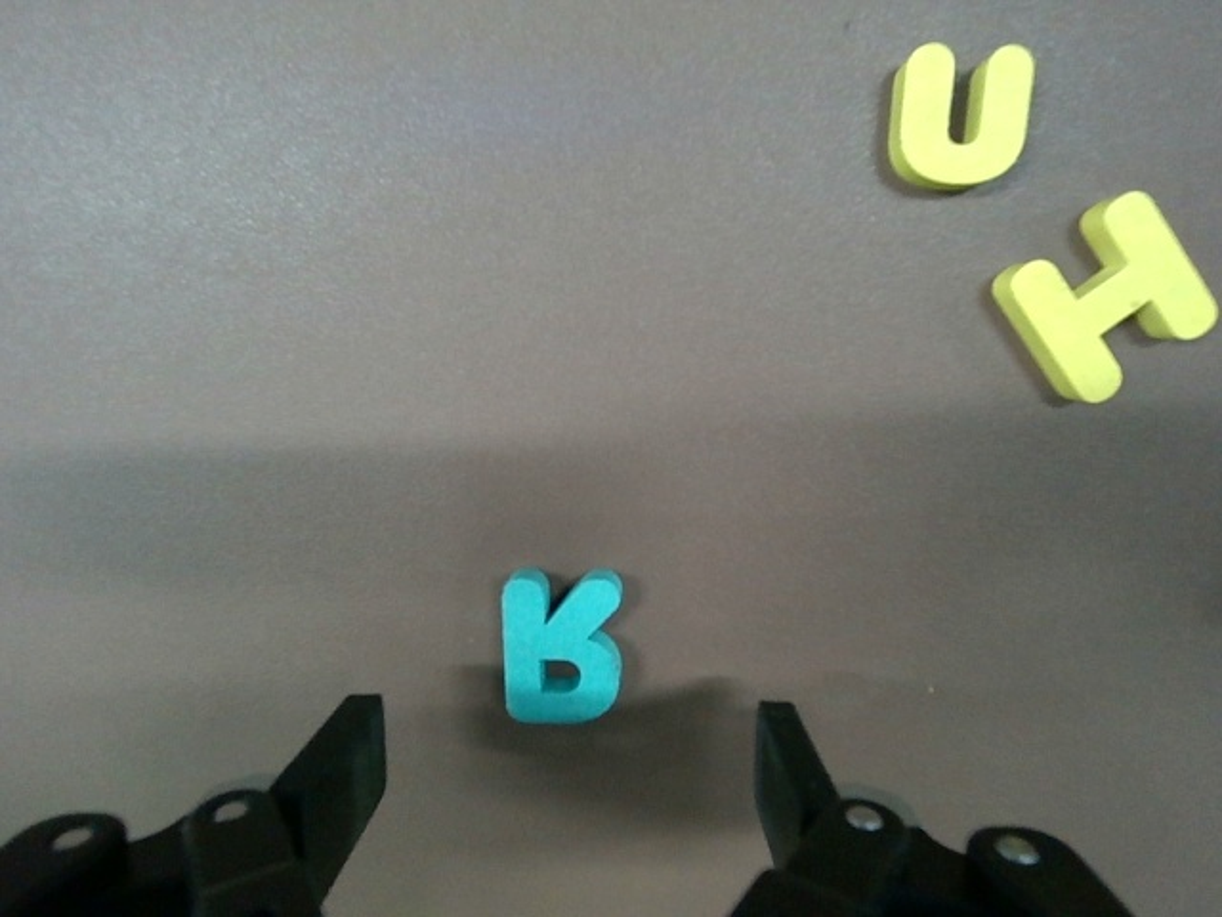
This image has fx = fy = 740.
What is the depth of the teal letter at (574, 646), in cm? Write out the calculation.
True span ≈ 2.4 cm
Opposite edges: (505, 646), (615, 646)
Span in pixels = 615 − 505 = 110 px
Depth = focal length × true span ÷ span in pixels = 740 × 2.4 ÷ 110 = 16.1 cm
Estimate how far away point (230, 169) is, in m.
0.150
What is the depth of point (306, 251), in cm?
15.3
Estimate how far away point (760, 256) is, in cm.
14.9
